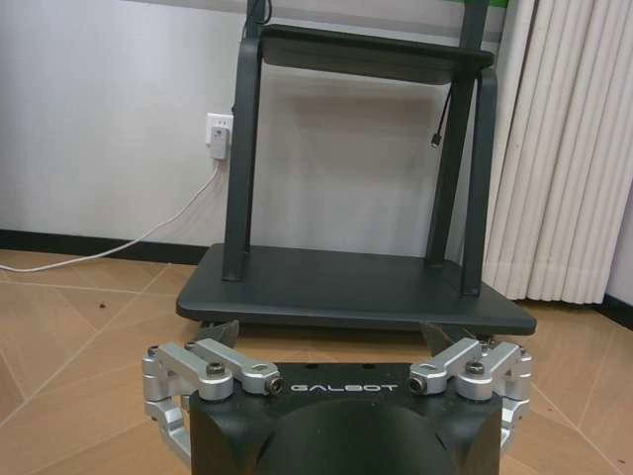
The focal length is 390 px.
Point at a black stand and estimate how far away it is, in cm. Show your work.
Position in the image: (247, 282)
Edge pixels: (356, 35), (356, 326)
Apparent size = 326 - 35 = 291 px
Physical size ≈ 55.2 cm
Depth = focal length × physical size / apparent size = 390 × 55.2 / 291 = 74.0 cm
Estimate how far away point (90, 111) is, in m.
1.036
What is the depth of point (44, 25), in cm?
98.2
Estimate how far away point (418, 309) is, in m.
0.755
